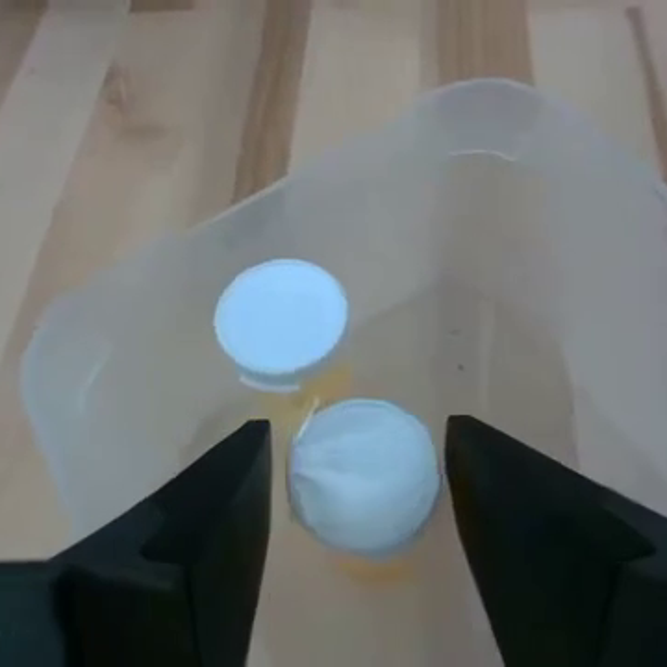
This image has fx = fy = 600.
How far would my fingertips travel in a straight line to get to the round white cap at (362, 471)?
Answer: about 11 millimetres
